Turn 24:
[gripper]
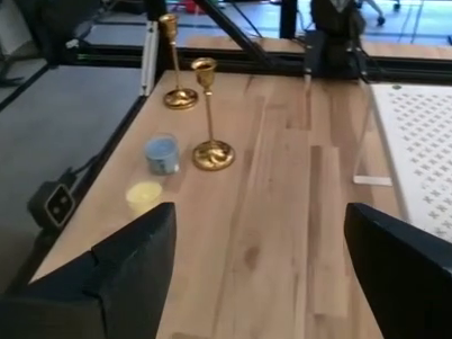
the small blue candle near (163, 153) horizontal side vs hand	left
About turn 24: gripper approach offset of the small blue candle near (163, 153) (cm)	40.7
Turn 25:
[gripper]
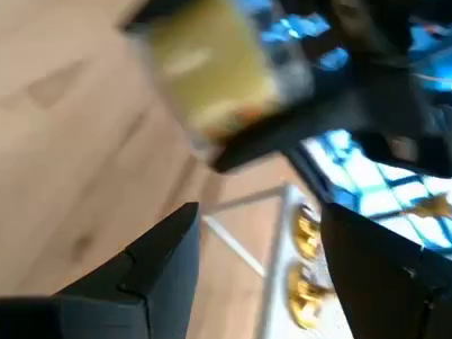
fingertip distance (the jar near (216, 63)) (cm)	4.9
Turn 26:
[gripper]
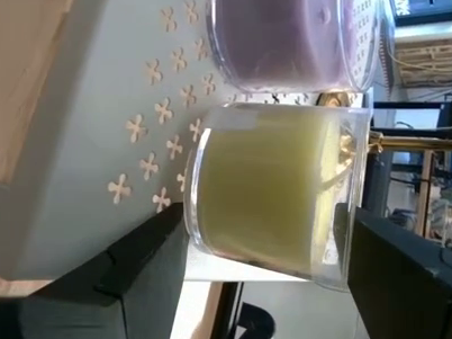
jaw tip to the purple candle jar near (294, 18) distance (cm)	5.7
